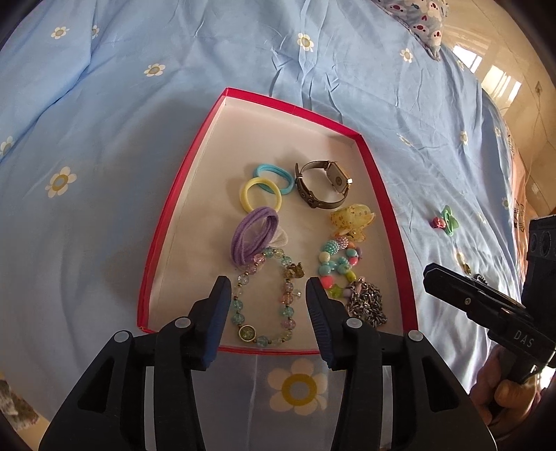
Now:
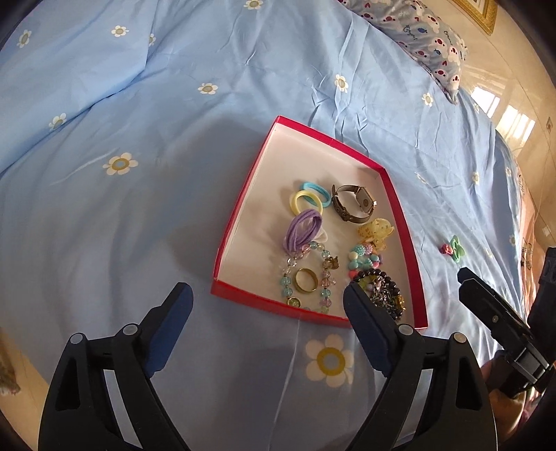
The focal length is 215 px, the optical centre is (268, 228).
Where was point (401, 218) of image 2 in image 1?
[383, 194]
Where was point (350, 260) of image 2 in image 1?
[321, 262]
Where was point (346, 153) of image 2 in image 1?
[314, 121]
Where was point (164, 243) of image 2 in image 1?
[103, 271]
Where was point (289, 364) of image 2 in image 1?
[251, 398]
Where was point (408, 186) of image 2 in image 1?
[390, 151]
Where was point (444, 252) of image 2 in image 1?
[435, 226]
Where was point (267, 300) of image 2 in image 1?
hidden
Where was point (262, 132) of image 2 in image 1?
[213, 108]
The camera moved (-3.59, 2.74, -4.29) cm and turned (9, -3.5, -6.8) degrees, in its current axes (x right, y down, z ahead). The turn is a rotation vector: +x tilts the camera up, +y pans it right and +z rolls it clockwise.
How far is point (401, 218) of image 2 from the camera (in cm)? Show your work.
Same point in image 1: (383, 194)
Lens distortion: too large to triangulate
Depth by eye ≈ 26.0 cm
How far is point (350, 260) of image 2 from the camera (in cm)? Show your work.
Same point in image 1: (321, 262)
Lens distortion: too large to triangulate
Depth by eye ≈ 21.0 cm
